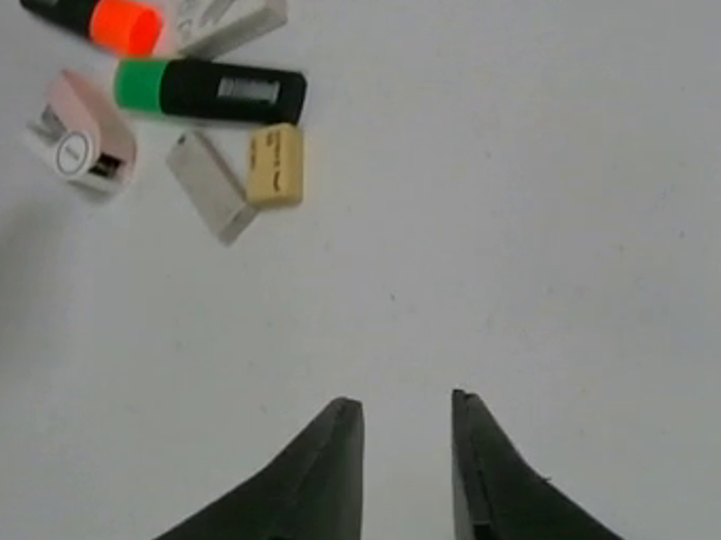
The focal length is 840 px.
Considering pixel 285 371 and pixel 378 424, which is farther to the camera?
pixel 285 371

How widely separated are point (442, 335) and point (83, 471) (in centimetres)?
20.0

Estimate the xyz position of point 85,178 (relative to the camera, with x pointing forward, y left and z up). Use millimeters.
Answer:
(412, 129, 43)

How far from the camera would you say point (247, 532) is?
87mm

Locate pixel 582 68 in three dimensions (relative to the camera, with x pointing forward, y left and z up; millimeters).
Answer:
(309, -83, 75)

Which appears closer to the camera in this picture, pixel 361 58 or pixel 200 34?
pixel 361 58

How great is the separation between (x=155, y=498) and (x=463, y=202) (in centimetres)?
19.5

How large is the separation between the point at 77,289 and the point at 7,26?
0.566ft

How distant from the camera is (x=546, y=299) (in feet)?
0.990

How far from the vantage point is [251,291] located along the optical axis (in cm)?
37.5

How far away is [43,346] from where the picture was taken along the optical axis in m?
0.441

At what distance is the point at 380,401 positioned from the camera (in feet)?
1.087

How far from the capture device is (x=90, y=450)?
0.412 meters

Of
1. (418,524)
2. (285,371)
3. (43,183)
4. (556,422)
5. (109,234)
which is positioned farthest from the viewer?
(43,183)

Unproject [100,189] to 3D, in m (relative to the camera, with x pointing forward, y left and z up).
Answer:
(0.428, 0.127, 0.039)

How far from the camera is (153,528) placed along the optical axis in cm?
38.3

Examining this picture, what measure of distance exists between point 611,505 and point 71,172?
0.288 m

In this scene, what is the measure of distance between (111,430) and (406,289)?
0.169m

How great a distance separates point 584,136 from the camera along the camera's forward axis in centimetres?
30.4

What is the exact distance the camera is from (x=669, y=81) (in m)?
0.290

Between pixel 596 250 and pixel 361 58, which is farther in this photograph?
pixel 361 58

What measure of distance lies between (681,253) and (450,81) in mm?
118

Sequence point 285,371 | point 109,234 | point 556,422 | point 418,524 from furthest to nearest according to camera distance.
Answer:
point 109,234, point 285,371, point 418,524, point 556,422
